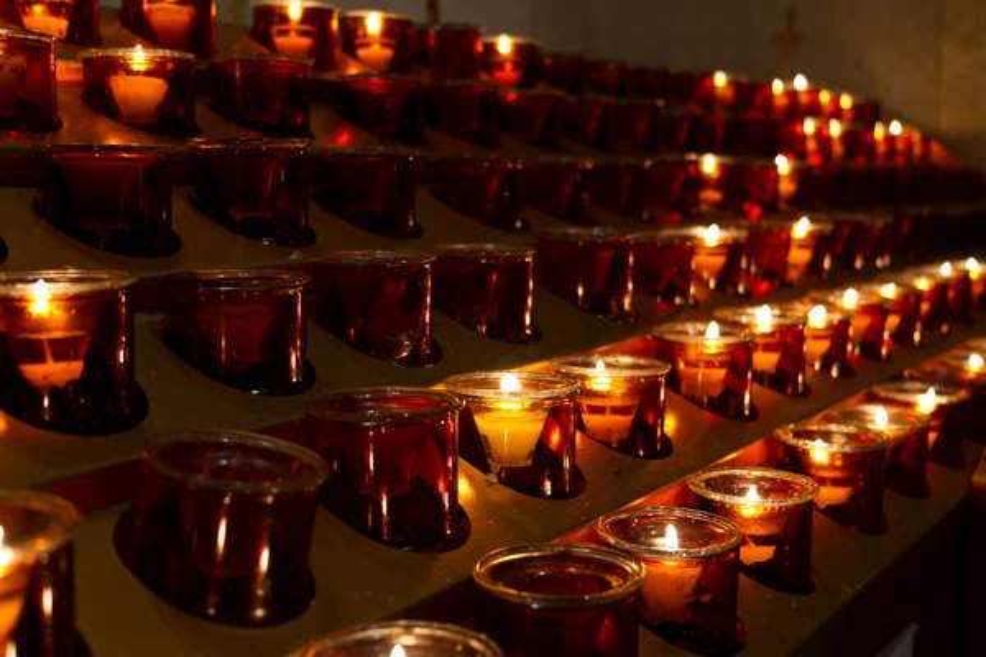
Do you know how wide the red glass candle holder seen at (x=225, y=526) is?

Close to 0.066 metres.

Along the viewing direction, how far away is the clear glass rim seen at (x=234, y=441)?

Close to 0.655 metres.

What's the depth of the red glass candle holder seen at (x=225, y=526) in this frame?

It's roughly 0.605 metres from the lens.

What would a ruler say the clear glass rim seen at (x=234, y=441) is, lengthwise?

I'd guess 0.065 metres.

